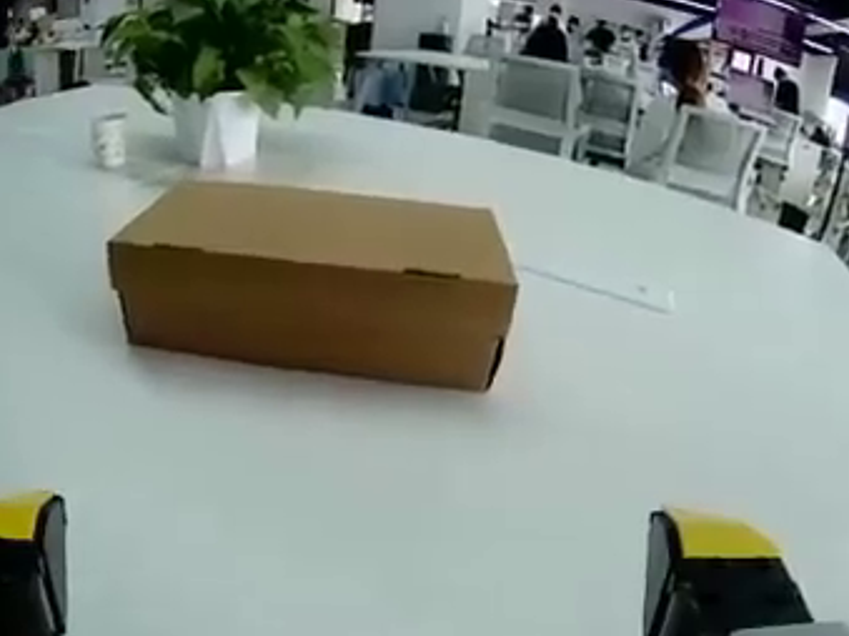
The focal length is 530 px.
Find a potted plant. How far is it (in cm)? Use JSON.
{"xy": [214, 53], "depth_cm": 69.6}
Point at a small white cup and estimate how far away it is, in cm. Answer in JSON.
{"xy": [108, 131], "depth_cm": 79.9}
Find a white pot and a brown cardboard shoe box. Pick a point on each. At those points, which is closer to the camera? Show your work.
White pot: at (219, 128), depth ~ 80.0 cm
Brown cardboard shoe box: at (264, 274), depth ~ 35.6 cm
Compare the depths: 35.6 < 80.0
Answer: brown cardboard shoe box
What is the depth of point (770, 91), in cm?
245.7
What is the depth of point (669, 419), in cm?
35.3
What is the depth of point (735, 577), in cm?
6.2
